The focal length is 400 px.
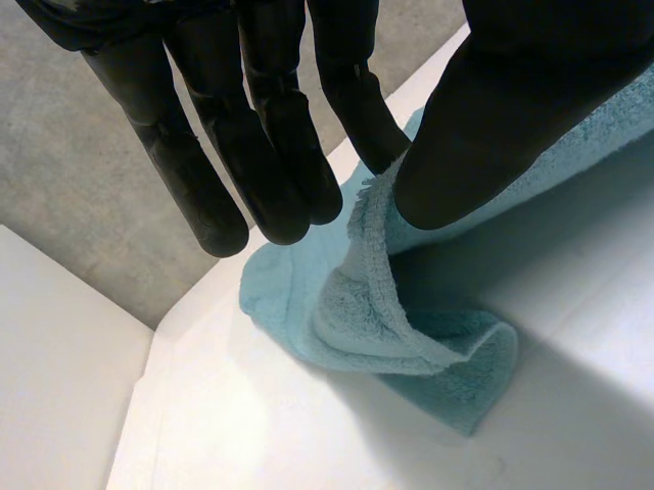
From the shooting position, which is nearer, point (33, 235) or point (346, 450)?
point (346, 450)

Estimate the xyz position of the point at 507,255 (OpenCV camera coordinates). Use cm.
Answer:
(10.4, 0.4, 23.3)

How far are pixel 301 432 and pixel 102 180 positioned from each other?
53.1 centimetres

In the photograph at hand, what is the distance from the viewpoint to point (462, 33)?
2.142 feet

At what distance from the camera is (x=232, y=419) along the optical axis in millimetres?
314

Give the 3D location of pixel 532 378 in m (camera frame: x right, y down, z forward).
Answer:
(0.090, 0.057, 0.175)

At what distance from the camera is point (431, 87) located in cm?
55.7

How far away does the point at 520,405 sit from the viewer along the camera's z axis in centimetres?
17.0

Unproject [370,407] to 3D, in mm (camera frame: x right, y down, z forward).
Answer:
(24, 90, 224)

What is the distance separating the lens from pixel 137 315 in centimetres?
68.4

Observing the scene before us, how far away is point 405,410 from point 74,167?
0.603m

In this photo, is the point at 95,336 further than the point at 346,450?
Yes

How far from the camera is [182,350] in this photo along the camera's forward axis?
1.641 ft

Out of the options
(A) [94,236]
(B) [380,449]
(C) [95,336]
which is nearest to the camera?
(B) [380,449]

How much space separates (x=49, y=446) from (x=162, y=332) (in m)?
0.257

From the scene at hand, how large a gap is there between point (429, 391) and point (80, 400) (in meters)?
0.419

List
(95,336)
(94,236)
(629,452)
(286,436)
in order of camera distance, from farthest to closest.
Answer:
(94,236)
(95,336)
(286,436)
(629,452)

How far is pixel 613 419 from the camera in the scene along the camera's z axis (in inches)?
5.69

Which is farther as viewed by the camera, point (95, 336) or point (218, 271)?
point (218, 271)

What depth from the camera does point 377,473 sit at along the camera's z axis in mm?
193

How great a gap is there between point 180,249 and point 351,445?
1.750 feet

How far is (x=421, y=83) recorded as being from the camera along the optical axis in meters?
0.603

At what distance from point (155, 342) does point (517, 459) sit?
573 mm
